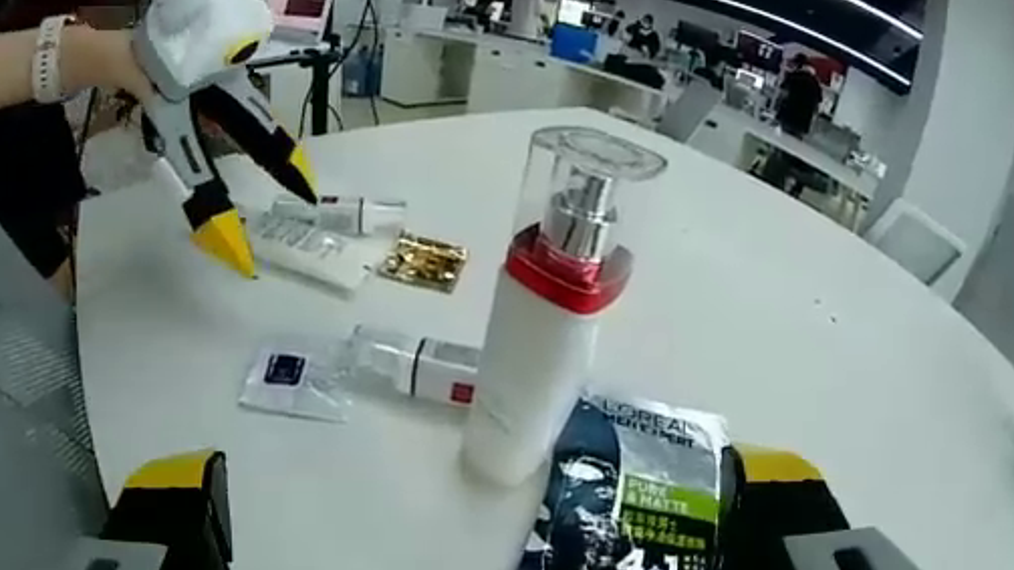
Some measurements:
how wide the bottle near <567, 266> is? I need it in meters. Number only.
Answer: 0.036
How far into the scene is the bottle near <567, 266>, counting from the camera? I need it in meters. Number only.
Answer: 0.129
